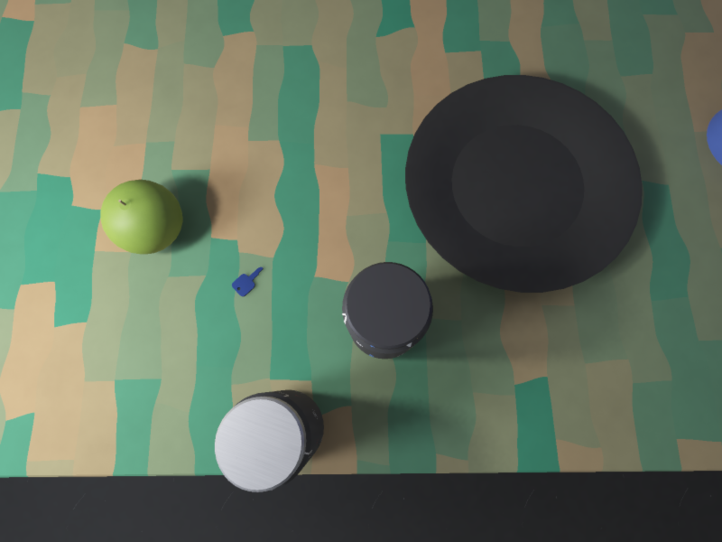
Question: I'd like the distance from the camera to the key at (245, 283). I need it in cm.
Answer: It's about 52.4 cm away.

Question: I'd like the distance from the camera to the plate at (523, 183). I need it in cm.
Answer: It's about 54.3 cm away.

Question: I'd like the distance from the camera to the jar at (387, 309). I need it in cm.
Answer: It's about 38.5 cm away.

Question: I'd like the distance from the camera to the spot at (479, 88). I need it in cm.
Answer: It's about 55.5 cm away.

